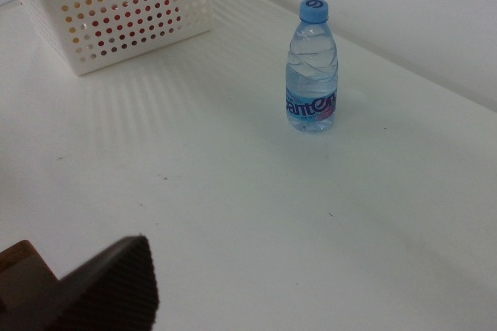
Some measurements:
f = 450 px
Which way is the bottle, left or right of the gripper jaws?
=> left
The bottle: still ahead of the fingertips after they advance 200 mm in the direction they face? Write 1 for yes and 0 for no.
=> 1
